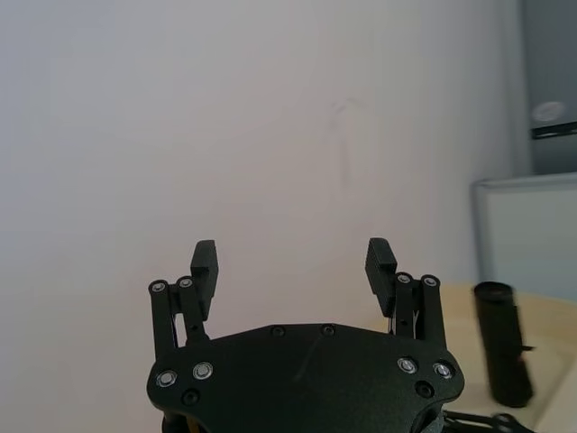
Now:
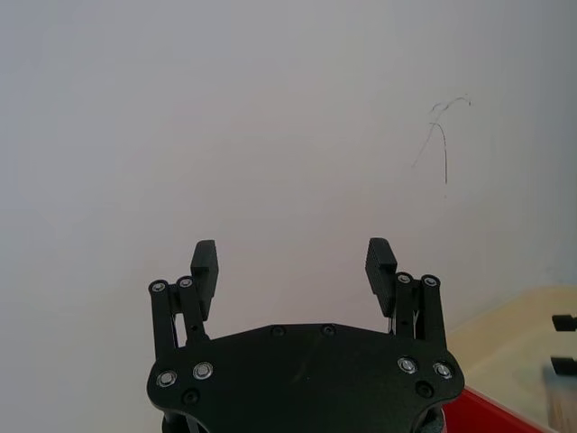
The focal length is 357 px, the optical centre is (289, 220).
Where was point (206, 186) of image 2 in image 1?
[47, 197]
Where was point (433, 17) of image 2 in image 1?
[325, 13]
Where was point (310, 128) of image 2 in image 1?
[188, 126]
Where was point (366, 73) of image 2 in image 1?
[253, 67]
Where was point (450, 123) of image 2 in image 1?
[346, 124]
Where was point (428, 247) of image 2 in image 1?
[329, 254]
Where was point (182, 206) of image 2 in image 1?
[12, 223]
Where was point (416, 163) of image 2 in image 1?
[313, 166]
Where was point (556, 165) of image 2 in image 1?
[447, 167]
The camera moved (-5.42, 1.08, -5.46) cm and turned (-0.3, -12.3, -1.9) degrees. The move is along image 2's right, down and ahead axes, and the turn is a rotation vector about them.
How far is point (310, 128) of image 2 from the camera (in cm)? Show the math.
Same point in image 1: (188, 126)
Lens distortion: small
Corrected for the turn = (188, 126) rotated by (0.3, 12.3, 1.9) degrees = (270, 125)
Parallax in x = 270 - 310 = -40 px
Pixels from centre = 270 - 289 = -19 px
Depth = (focal length × move right - pixels from centre × move ahead) / parallax = (357 × (-5.42) - (-19) × (-5.46)) / (-40) = (-1934.94 - 103.74) / (-40) = -2038.68 / (-40) = 51.0 cm
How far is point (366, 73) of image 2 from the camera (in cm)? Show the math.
Same point in image 1: (253, 67)
Lens distortion: small
Corrected for the turn = (253, 67) rotated by (0.3, 12.3, 1.9) degrees = (335, 64)
Parallax in x = 335 - 366 = -31 px
Pixels from centre = 335 - 289 = 46 px
Depth = (focal length × move right - pixels from centre × move ahead) / parallax = (357 × (-5.42) - 46 × (-5.46)) / (-31) = (-1934.94 - (-251.16)) / (-31) = -1683.78 / (-31) = 54.3 cm
